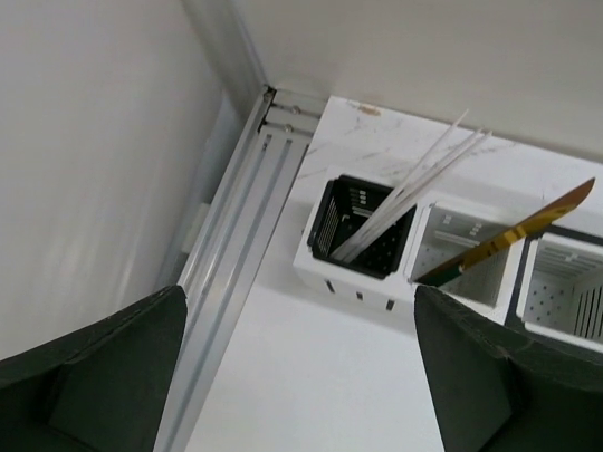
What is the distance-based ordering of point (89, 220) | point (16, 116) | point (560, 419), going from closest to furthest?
point (560, 419) < point (16, 116) < point (89, 220)

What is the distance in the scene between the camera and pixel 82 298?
460 millimetres

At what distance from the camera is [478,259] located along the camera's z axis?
0.394 metres

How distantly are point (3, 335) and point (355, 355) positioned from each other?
33.7 centimetres

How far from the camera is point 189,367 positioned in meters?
0.519

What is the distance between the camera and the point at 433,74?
0.487 meters

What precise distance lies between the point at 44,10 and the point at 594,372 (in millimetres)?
409

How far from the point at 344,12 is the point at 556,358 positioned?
44.1cm

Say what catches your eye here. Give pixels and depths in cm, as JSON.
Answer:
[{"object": "gold knife", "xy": [511, 236], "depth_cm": 36.1}, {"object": "aluminium rail", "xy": [233, 230], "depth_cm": 57.6}]

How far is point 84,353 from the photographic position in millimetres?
88

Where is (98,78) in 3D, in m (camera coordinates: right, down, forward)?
(-0.187, -0.136, 0.413)

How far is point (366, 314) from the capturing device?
0.495m

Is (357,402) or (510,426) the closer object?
(510,426)

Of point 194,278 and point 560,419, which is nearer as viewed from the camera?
point 560,419

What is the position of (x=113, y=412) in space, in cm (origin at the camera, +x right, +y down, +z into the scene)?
(-4.2, 4.2, 9.7)

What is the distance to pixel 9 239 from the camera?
35.5cm

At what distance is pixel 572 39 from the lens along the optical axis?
1.242 ft

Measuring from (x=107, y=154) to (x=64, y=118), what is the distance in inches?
2.74
